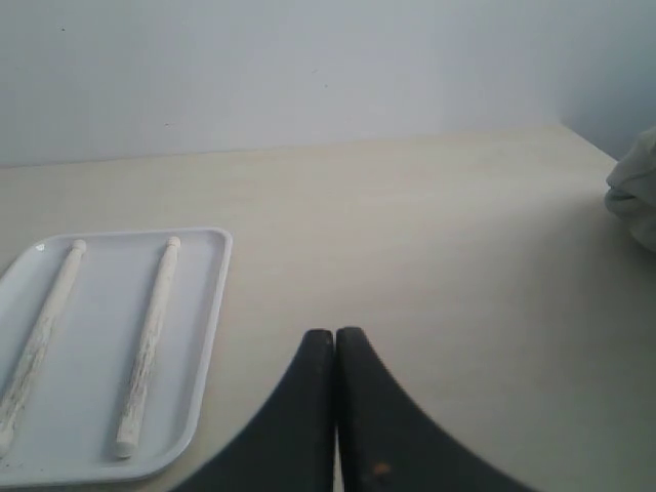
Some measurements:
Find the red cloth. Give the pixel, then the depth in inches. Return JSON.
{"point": null, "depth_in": null}
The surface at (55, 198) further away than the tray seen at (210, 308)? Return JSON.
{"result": true}
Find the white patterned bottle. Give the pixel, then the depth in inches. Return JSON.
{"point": null, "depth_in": null}
